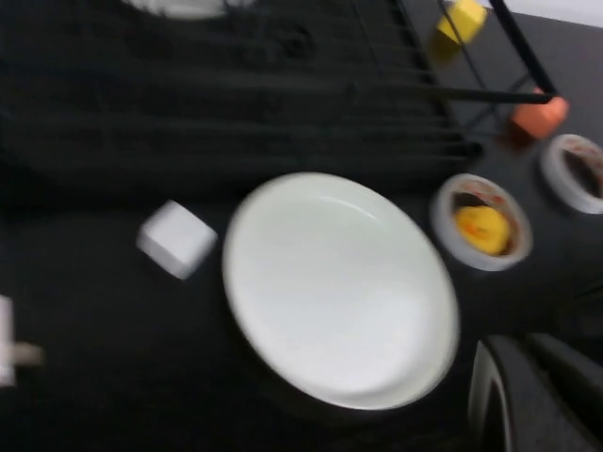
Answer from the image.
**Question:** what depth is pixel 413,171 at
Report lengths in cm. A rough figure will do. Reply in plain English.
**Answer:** The distance from the camera to pixel 413,171 is 56 cm.

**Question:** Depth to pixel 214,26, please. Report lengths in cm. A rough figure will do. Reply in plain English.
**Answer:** Pixel 214,26 sits 55 cm from the camera.

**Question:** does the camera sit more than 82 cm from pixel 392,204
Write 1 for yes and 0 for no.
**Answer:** 0

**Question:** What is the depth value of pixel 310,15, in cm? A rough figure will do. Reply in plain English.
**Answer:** Pixel 310,15 appears at a camera distance of 62 cm.

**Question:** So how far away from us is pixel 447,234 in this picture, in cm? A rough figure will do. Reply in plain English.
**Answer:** Pixel 447,234 has a depth from the camera of 55 cm.

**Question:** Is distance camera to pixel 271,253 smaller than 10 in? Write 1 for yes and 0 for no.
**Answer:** 0

